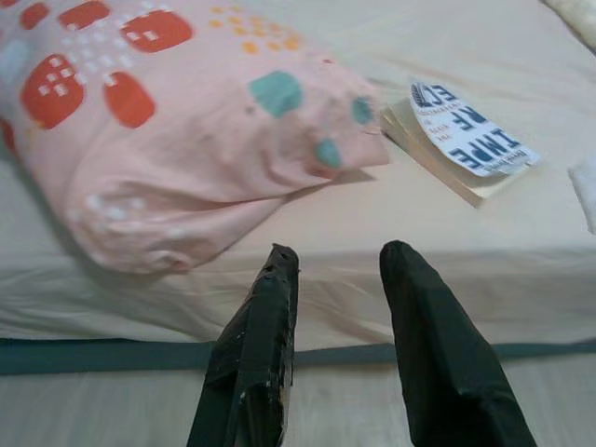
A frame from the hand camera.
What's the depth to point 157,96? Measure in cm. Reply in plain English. Maybe 35.0 cm.
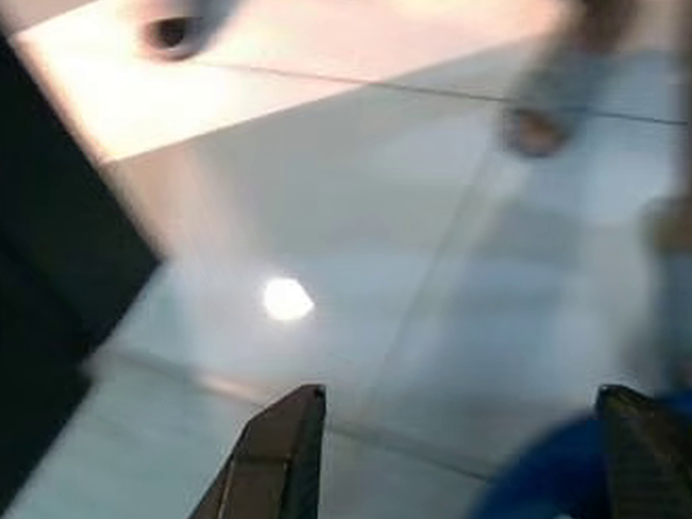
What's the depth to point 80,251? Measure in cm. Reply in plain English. Maybe 94.1 cm.
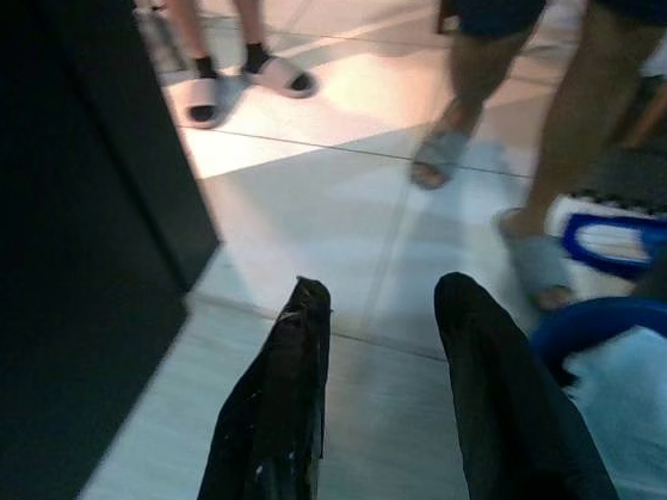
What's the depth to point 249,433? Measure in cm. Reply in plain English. Maybe 6.6 cm.
